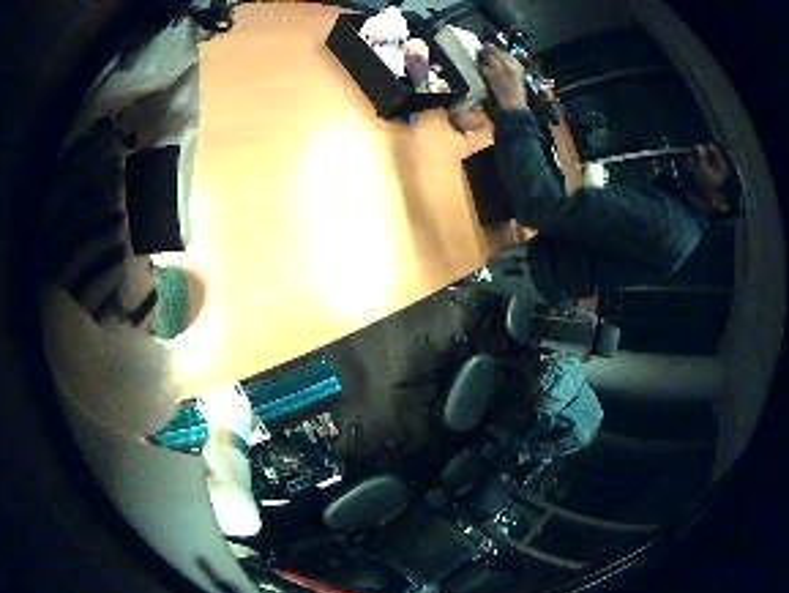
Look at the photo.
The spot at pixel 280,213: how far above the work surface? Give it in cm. 0.0 centimeters
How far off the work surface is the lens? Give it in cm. 46.8 centimeters
